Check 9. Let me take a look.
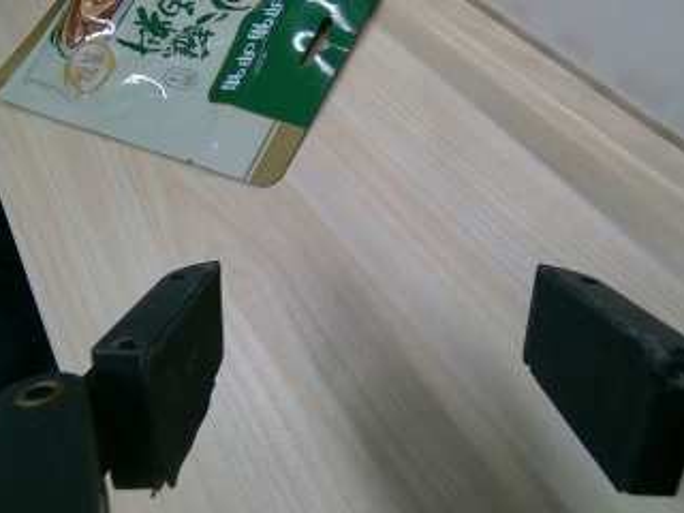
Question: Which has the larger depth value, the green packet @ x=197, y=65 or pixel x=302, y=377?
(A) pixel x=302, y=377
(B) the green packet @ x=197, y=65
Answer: B

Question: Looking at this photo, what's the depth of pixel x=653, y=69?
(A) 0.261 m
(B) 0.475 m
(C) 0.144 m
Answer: C

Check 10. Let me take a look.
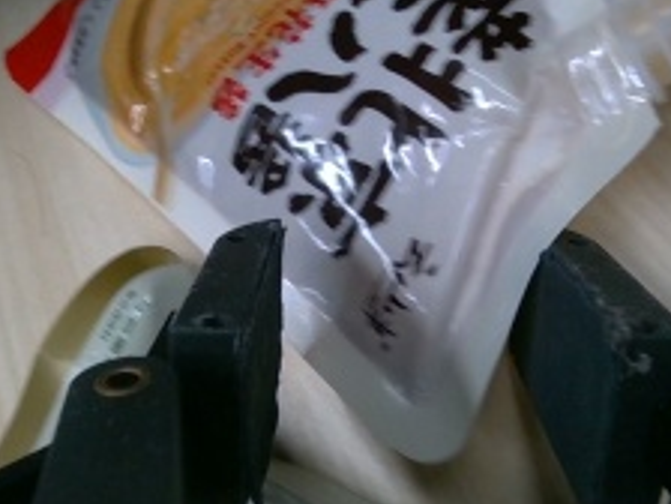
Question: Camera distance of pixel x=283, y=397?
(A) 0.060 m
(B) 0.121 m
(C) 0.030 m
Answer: B

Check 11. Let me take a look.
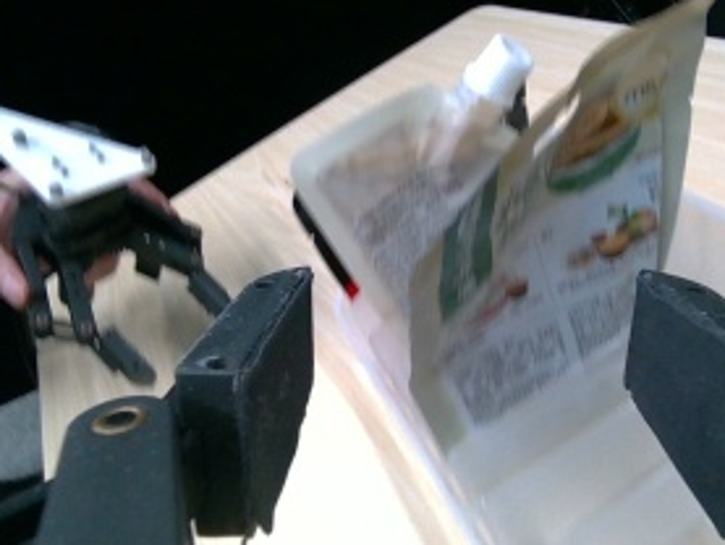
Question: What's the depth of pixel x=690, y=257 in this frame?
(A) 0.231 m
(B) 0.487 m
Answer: A

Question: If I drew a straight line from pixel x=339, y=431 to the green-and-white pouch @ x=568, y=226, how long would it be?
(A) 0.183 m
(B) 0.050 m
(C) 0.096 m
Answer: A

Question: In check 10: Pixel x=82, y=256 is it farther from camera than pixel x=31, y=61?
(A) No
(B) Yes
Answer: A

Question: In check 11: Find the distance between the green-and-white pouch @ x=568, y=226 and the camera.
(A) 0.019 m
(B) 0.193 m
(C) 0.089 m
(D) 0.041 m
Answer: B

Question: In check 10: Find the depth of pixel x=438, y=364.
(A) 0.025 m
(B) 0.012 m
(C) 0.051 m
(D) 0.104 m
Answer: D

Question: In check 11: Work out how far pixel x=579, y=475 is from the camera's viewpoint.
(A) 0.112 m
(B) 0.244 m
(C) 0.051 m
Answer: B

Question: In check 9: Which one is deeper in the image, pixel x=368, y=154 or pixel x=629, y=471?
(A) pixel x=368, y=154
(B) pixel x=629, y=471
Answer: A

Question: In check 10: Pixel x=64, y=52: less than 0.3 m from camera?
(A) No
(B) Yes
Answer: B

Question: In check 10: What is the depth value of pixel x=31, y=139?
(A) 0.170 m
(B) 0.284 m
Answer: A

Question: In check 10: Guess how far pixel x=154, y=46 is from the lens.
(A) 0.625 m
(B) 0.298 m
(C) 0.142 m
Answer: C

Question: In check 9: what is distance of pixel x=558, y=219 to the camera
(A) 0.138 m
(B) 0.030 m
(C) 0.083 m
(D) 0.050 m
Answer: A

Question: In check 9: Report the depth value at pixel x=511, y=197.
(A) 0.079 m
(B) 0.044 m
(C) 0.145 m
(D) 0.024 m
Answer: C

